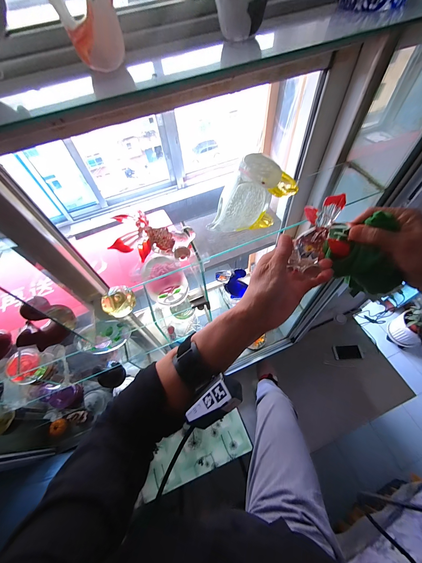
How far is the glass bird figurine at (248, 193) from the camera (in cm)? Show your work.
Edges: (268, 156), (219, 232)
Real size ≈ 12.6 cm
Apparent size = √((268 − 219)² + (232 − 156)²) = 90 px
Focal length ≈ 230 px
Depth = focal length × real size ÷ apparent size = 230 × 12.6 ÷ 90 = 32.2 cm
